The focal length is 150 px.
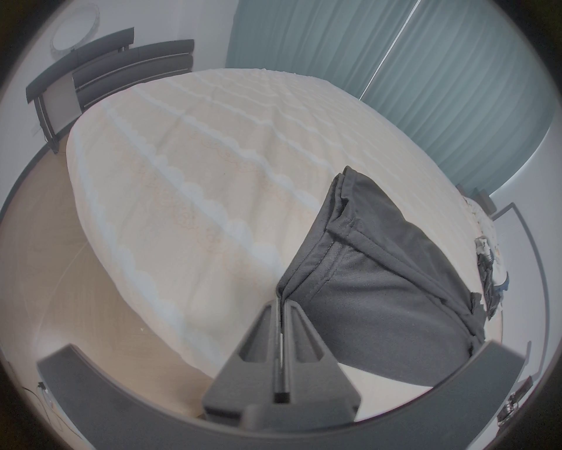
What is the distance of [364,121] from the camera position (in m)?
0.43

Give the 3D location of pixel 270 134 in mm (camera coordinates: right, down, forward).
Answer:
(-13, -127, 193)

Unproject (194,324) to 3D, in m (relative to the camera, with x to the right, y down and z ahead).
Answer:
(-0.054, 0.063, 0.078)

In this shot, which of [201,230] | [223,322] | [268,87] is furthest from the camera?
[268,87]

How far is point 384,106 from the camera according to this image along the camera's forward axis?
0.96 m

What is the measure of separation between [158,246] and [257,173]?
11.0 cm

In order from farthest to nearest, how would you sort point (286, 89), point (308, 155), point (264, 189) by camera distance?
point (286, 89) → point (308, 155) → point (264, 189)

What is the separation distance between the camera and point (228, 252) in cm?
10.4

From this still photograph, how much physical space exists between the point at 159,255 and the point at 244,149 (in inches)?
5.38

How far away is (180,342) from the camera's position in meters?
0.07

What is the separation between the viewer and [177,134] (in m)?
0.15

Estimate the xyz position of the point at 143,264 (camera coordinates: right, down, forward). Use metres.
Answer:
(-0.096, 0.028, 0.082)

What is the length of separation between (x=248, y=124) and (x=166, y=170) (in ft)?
0.44

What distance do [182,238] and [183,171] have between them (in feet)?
0.23

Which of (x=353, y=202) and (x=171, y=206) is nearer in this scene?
(x=171, y=206)

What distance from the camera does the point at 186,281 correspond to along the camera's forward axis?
0.09m

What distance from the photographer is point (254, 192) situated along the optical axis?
0.448ft

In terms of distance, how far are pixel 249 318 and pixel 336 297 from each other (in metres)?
0.06

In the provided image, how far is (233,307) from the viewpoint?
0.290 ft

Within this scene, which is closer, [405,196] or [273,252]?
[273,252]

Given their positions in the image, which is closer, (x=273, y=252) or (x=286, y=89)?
(x=273, y=252)

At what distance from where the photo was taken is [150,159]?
0.12 meters

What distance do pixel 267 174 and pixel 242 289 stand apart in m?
0.11
